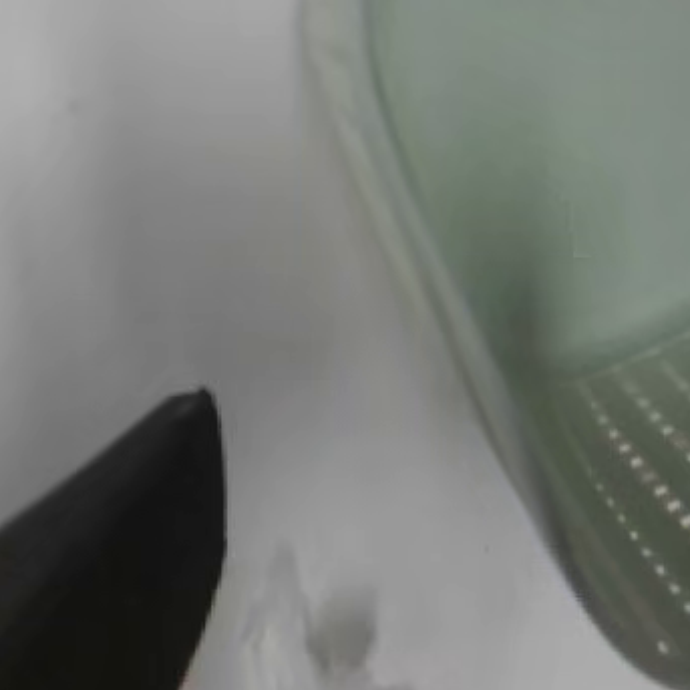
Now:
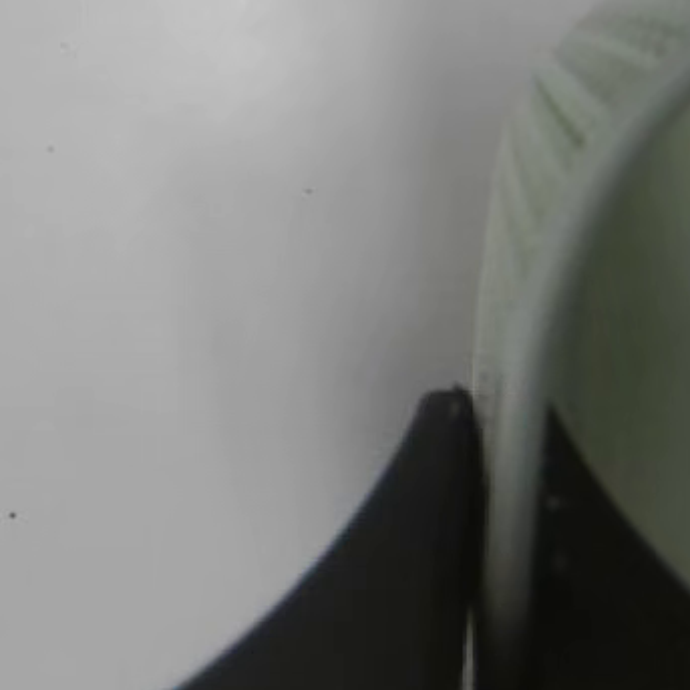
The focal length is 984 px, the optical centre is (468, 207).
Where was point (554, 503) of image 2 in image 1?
on the gripper
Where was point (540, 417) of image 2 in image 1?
on the gripper
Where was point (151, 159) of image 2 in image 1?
out of view
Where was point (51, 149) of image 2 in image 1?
out of view
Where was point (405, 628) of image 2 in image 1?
on the gripper
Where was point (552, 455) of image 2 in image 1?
on the gripper
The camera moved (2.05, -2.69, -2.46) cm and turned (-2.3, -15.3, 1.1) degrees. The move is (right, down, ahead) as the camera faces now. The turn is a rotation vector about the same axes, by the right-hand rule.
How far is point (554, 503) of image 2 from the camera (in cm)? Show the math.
Match in image 1: it moves with the camera, so can't triangulate
Depth by eye ≈ 9.0 cm
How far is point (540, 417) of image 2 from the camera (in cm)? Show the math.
Match in image 1: it moves with the camera, so can't triangulate
Depth by eye ≈ 10.9 cm
